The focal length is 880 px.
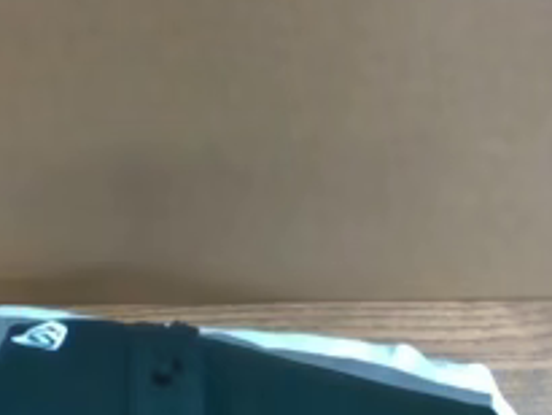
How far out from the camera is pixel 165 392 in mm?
338

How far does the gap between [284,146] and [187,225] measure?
81mm

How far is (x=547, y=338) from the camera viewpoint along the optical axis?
1.736 ft

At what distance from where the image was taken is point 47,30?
333 millimetres

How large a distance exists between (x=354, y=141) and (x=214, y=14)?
0.325 feet

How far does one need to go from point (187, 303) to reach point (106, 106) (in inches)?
7.55

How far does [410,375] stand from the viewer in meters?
0.446

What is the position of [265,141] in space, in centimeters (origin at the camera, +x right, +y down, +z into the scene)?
(-0.7, -2.8, 39.9)

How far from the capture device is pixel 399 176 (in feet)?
1.398

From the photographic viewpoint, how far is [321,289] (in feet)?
1.711

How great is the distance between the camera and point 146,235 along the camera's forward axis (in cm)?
46.5

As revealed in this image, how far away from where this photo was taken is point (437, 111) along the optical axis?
387 millimetres

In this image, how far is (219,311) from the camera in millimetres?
535

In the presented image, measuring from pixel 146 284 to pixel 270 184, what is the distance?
0.411ft

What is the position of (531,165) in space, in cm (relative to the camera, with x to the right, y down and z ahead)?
(11.0, -1.7, 42.2)

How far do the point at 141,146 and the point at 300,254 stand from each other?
126 millimetres

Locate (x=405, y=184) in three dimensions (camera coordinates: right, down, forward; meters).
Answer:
(0.058, -0.009, 0.433)

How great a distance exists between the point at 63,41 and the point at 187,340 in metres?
0.129
